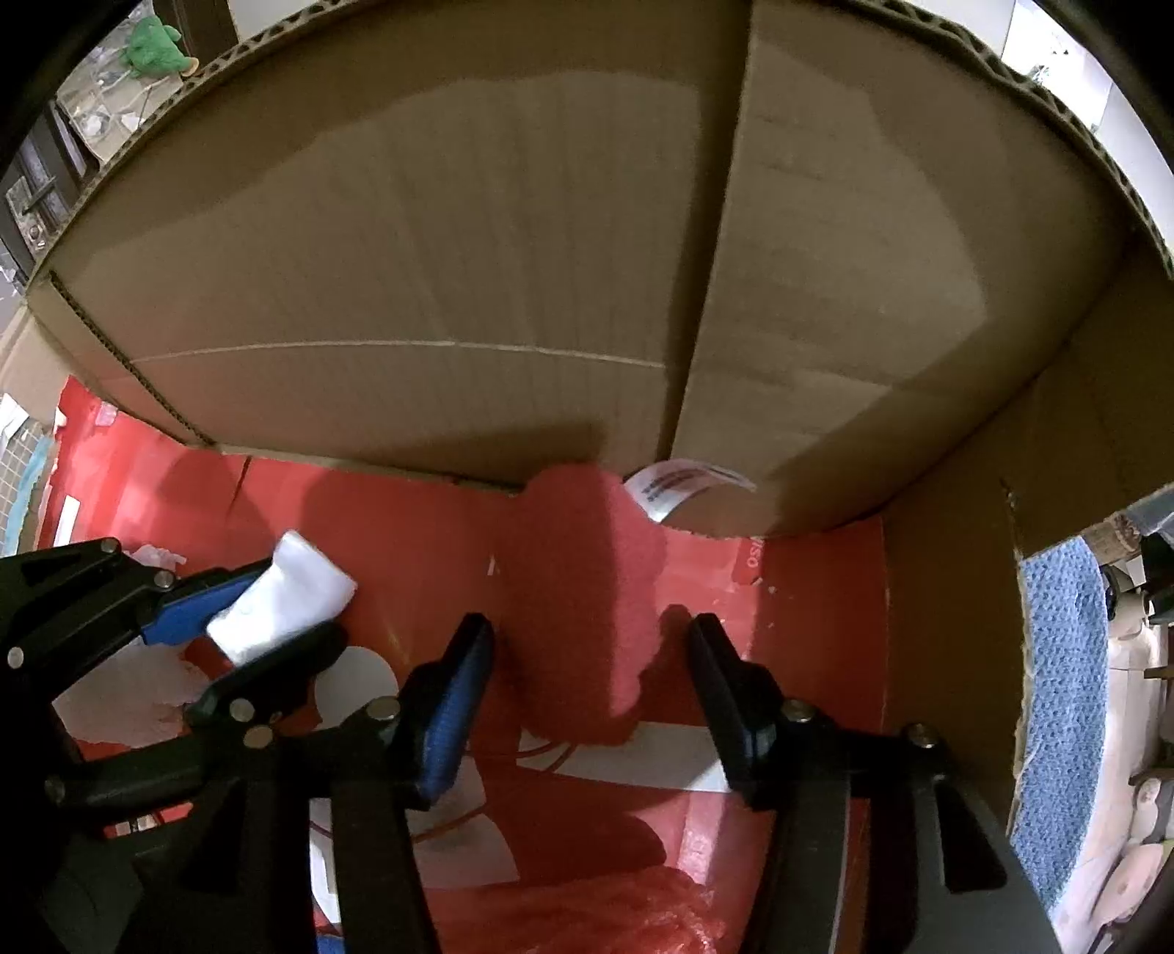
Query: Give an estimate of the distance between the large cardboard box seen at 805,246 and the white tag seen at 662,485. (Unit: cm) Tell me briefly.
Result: I'd say 7.0 cm.
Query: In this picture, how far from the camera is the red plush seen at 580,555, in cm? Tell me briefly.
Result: 10.4 cm or so.
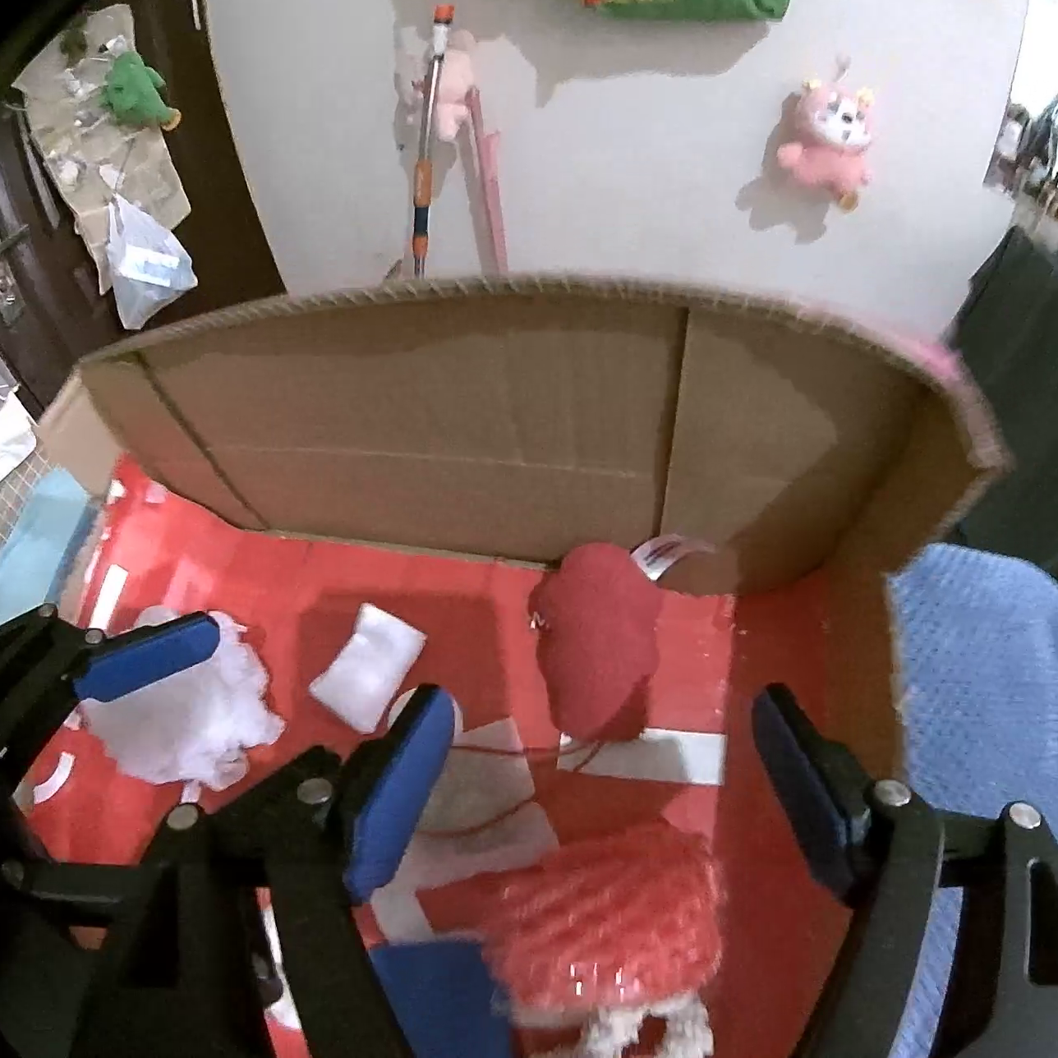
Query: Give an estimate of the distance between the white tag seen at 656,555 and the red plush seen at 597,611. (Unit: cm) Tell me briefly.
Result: I'd say 3.2 cm.
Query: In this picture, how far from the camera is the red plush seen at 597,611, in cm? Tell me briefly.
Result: 18.0 cm or so.
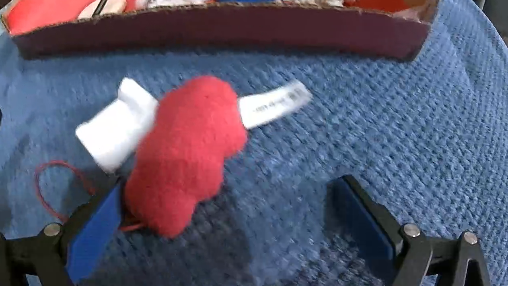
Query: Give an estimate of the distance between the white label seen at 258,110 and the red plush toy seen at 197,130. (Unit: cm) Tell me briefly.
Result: I'd say 3.9 cm.
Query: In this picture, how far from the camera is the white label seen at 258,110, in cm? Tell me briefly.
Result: 12.7 cm or so.
